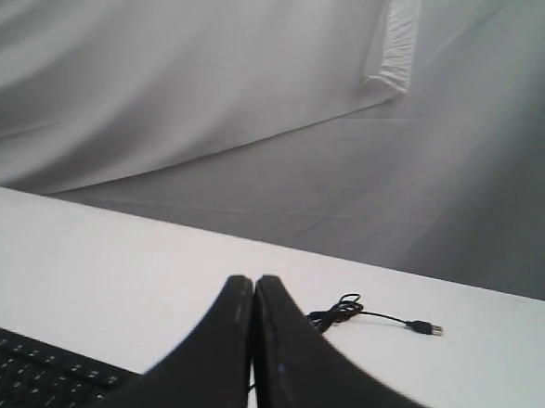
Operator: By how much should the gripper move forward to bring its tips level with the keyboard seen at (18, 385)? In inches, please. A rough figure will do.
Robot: around 8in
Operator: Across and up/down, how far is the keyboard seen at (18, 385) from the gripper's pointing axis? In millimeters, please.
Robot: 189mm to the left / 200mm down
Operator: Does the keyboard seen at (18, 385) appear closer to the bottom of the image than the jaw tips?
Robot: yes
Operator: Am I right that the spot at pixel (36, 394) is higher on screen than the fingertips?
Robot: no
